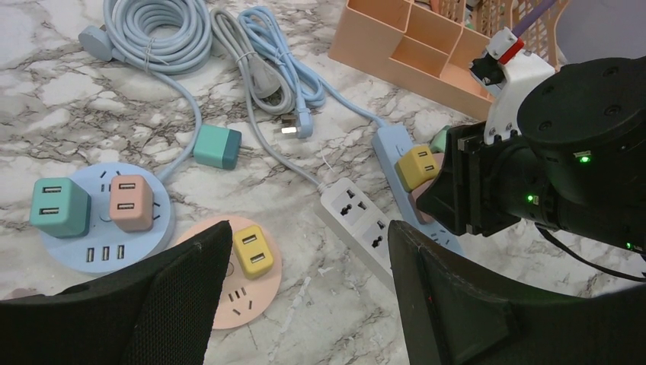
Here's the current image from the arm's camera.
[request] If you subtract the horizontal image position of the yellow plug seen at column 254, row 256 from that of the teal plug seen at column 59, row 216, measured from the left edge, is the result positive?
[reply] No
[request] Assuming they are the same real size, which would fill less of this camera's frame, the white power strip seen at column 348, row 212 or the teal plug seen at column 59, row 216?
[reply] The white power strip
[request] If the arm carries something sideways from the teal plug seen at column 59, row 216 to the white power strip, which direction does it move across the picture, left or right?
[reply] Right
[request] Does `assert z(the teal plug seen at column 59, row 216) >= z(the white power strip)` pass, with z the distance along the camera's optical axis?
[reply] No
